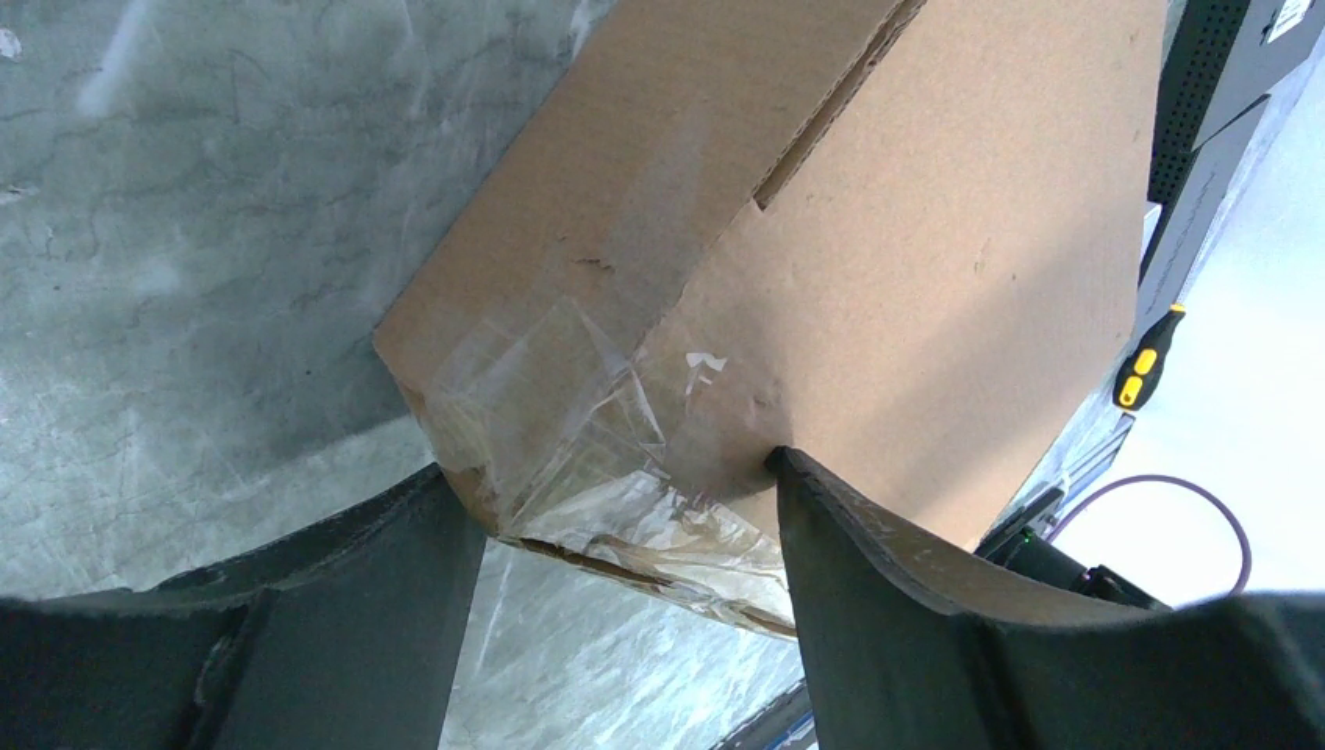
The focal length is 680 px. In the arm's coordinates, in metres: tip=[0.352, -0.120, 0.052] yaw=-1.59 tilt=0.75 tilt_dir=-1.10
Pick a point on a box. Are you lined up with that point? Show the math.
Box: pixel (792, 238)
Going straight down, the gripper lands at: (633, 458)
Error right in the picture ≈ 0.015 m
Error up in the picture ≈ 0.055 m
Picture right, in the arm's axes = (cos(yaw), sin(yaw)) = (cos(-1.59), sin(-1.59)) = (-0.019, -1.000)
Picture up, in the arm's axes = (-sin(yaw), cos(yaw)) = (1.000, -0.019)
Move = error right · picture right + error up · picture up = 0.015 · (-0.019, -1.000) + 0.055 · (1.000, -0.019) = (0.055, -0.016) m
Goal = tip + move = (0.352, -0.120) + (0.055, -0.016) = (0.407, -0.136) m
Distance to move = √(0.055² + (-0.016)²) = 0.057 m
Lined up (within 0.02 m)? 0.057 ≥ 0.02, so no
